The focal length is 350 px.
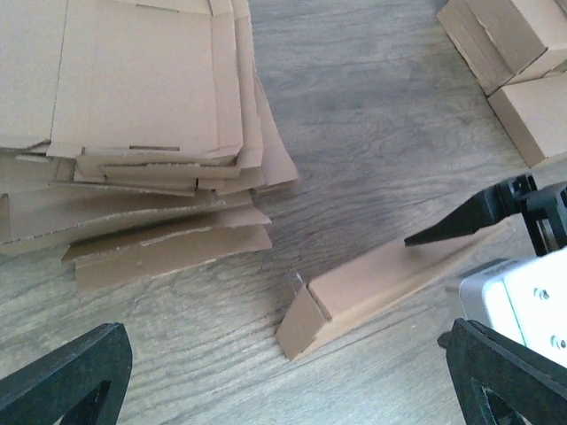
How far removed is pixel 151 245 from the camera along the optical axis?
1.029ft

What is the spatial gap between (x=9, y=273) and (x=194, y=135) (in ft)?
0.694

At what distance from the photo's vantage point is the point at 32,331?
289 mm

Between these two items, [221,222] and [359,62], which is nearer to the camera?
[221,222]

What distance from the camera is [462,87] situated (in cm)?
57.2

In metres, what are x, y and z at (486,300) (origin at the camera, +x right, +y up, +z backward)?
(0.079, -0.033, -0.135)

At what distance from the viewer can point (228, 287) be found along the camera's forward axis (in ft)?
1.144

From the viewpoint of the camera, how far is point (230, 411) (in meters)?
0.310

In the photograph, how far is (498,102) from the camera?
559 mm

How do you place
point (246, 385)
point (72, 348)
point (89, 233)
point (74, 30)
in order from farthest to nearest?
point (74, 30) > point (246, 385) > point (89, 233) > point (72, 348)

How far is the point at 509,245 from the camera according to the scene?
0.476 metres

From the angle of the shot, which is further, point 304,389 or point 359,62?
point 359,62

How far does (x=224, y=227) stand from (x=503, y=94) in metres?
0.501

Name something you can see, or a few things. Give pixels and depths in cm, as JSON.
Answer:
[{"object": "folded boxes", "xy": [523, 62], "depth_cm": 52.1}]

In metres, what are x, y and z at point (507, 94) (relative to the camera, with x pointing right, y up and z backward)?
(0.350, 0.193, -0.545)

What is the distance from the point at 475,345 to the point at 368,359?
310 mm

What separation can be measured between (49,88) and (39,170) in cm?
9.0

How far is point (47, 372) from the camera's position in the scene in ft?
0.212
